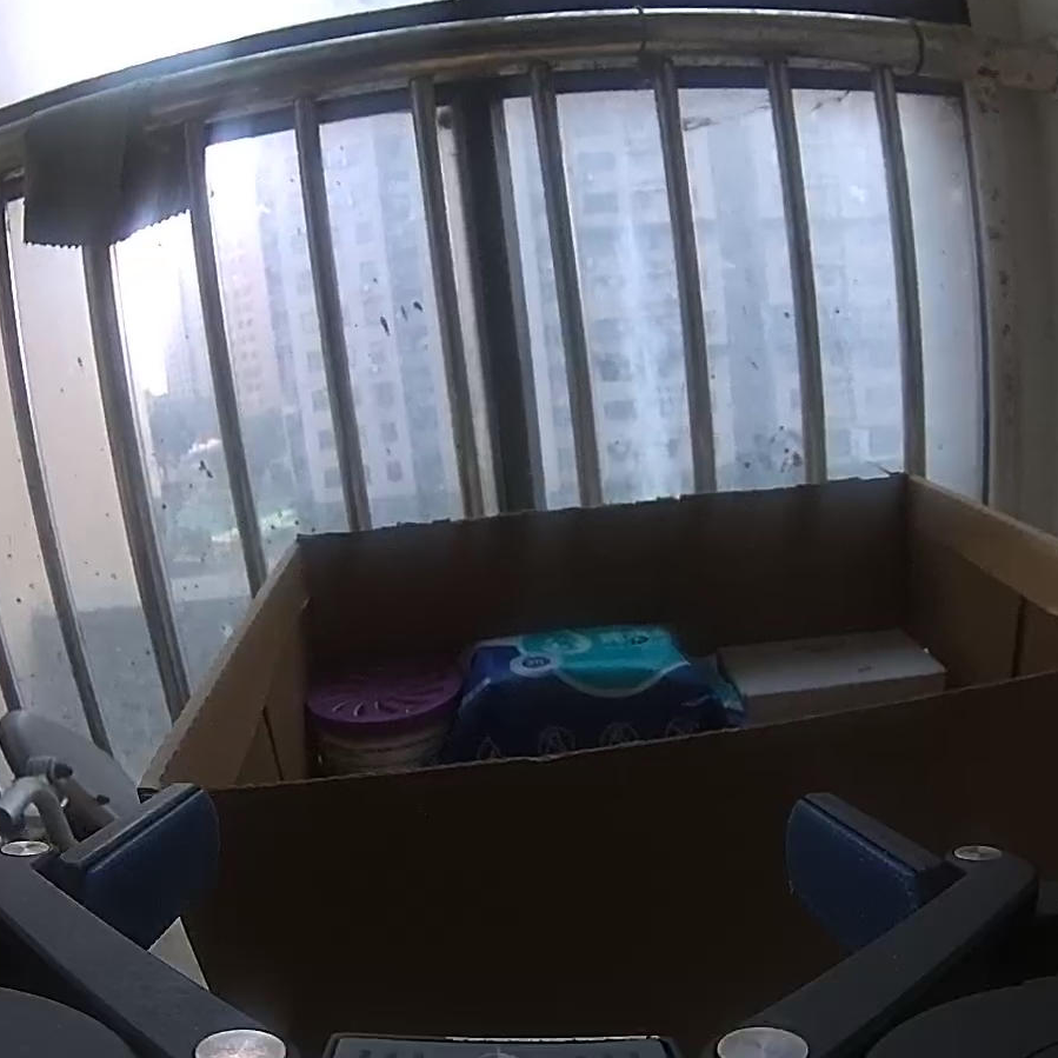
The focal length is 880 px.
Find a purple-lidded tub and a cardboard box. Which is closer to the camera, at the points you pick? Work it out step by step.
Purple-lidded tub: pixel (379, 720), depth ~ 37.3 cm
Cardboard box: pixel (594, 891), depth ~ 20.7 cm
Comparison: 20.7 < 37.3
Closer to the camera: cardboard box
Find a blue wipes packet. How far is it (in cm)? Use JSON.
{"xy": [574, 689], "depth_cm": 37.1}
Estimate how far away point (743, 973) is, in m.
0.219
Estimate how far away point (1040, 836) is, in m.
0.215
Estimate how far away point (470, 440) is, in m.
0.943
